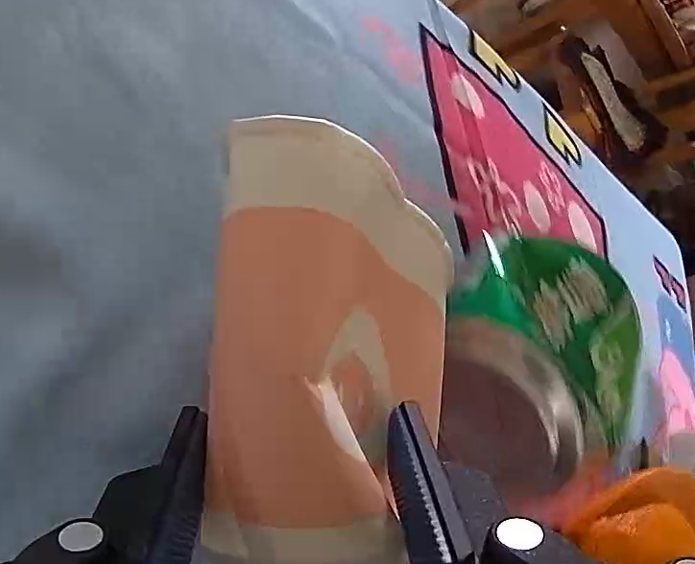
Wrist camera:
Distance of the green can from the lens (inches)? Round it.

~8 inches

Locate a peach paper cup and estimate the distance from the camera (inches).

(313, 344), 4 inches

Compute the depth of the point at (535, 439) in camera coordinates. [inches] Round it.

~7 inches

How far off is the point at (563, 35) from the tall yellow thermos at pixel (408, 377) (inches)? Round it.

Tall yellow thermos not found

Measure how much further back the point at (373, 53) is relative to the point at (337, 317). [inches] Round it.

~6 inches

